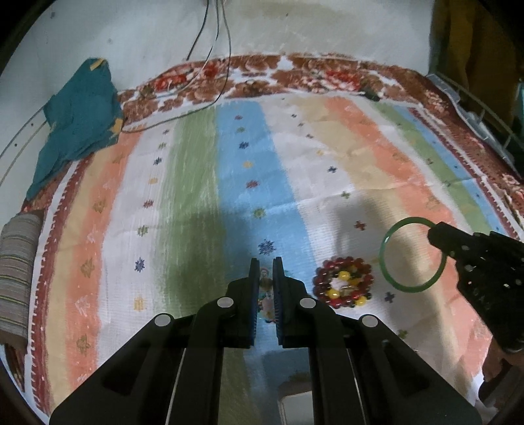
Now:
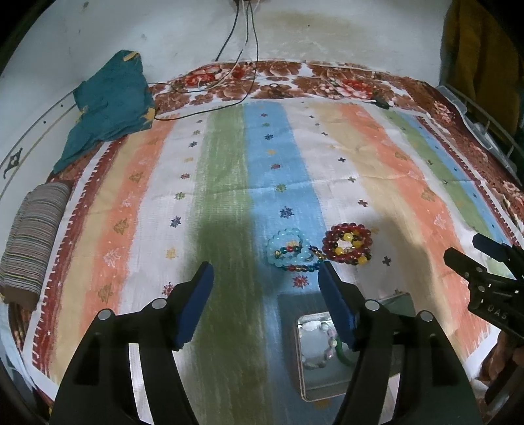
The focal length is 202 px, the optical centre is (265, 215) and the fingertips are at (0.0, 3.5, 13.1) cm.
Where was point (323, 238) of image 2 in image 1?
[313, 278]
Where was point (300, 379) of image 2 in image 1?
out of view
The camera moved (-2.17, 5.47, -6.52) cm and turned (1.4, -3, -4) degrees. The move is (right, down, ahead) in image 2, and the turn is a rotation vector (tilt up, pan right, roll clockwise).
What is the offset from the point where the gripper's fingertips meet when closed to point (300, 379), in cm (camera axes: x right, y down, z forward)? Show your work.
Same point in image 1: out of view, so can't triangulate
Depth by eye ≈ 13.7 cm
Right of the camera ≈ 3.2 cm
Down from the camera ≈ 15.0 cm
Offset = (right, down, depth) − fingertips = (3.2, 15.0, 13.7) − (0.0, 3.5, 13.1) = (3.2, 11.5, 0.6) cm
Between the fingers? no
